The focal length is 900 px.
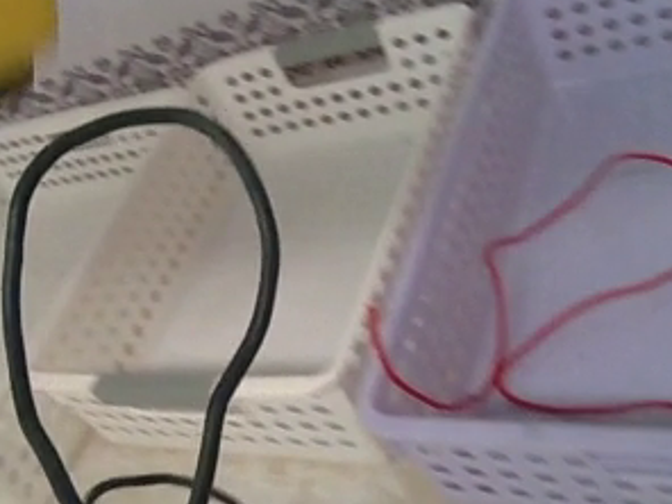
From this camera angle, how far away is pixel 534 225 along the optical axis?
52.4cm

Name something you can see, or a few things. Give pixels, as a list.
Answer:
- black cable (12,294)

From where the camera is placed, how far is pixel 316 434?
17.39 inches

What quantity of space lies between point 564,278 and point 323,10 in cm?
27.8

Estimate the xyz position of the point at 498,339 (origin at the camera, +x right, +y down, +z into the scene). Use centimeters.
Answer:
(8.1, 4.5, 47.3)

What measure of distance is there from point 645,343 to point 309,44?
30.3 cm

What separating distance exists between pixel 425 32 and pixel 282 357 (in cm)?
22.4

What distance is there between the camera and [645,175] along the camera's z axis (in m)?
0.521

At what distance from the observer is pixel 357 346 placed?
40.7 centimetres

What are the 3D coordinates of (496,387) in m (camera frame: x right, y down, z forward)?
(0.077, 0.067, 0.455)

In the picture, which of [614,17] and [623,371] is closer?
[623,371]

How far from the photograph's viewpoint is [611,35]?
576 mm

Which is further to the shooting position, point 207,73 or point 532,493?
point 207,73

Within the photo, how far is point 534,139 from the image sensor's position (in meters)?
0.572

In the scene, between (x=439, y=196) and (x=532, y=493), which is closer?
(x=532, y=493)

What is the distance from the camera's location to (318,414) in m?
0.422

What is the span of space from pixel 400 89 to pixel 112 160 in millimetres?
252

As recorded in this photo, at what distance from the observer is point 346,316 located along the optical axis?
0.535 m
